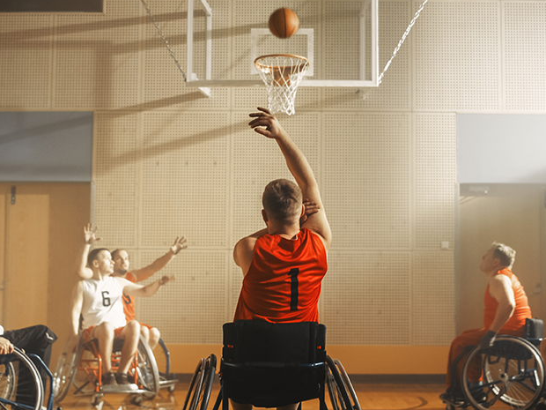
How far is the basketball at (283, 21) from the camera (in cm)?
422.7
